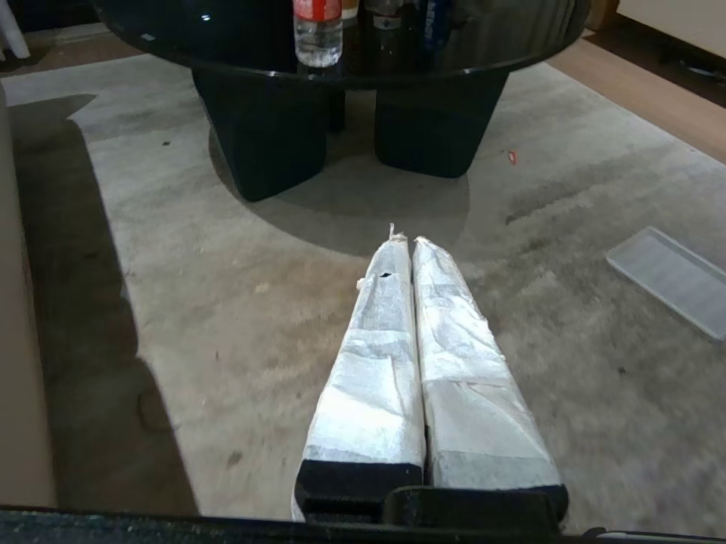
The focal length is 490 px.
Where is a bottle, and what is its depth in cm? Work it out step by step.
Location: (310, 38)
Endpoints: (295, 34), (341, 33)
Size in the image = sqrt((341 - 295)**2 + (34 - 33)**2) = 46 px
True size ~ 6.3 cm
Distance from the camera = focal length * true size / size in the image = 490 * 6.3 / 46 = 67.1 cm
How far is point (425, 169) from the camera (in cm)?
124.6
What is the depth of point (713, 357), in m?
0.90
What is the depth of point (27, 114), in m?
1.39
